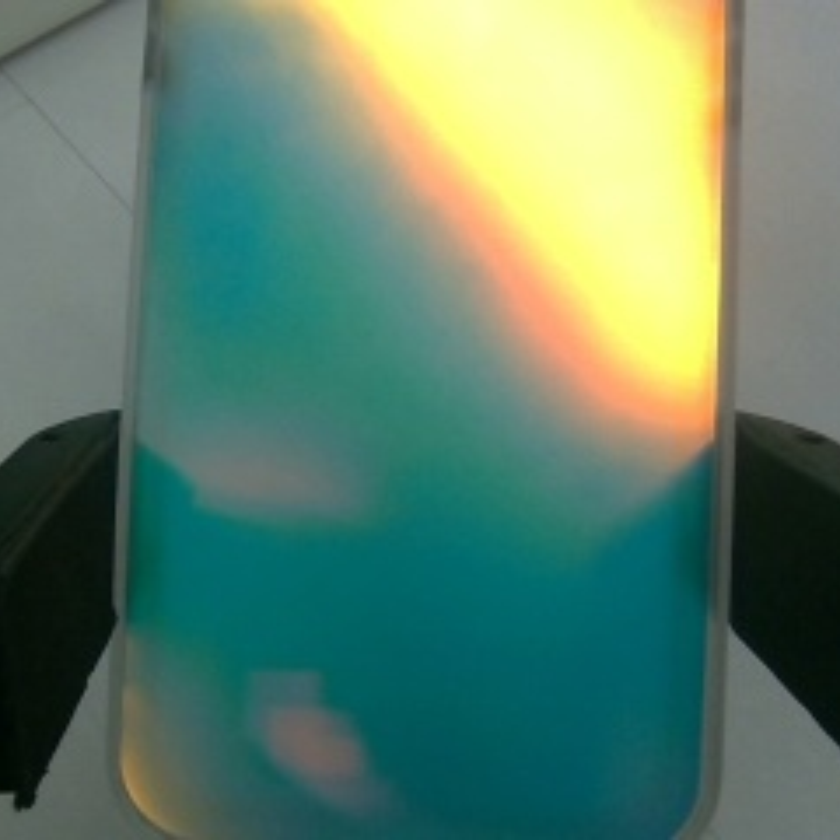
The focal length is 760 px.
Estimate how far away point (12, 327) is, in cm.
23.4
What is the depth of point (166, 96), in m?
0.083
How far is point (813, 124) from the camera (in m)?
0.241
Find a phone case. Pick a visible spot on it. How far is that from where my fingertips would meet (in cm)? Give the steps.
Where the fingertips would meet: at (405, 463), depth ≈ 11.2 cm
Phone case: at (425, 484), depth ≈ 8.1 cm
Ahead = object depth - fingertip depth = 8.1 - 11.2 = -3.1 cm
Right of the fingertips ≈ 0.0 cm
Down from the fingertips ≈ 0.0 cm
Distance = √(ahead² + right² + down²) = √((-3.1)² + 0.0² + 0.0²) = 3.1 cm
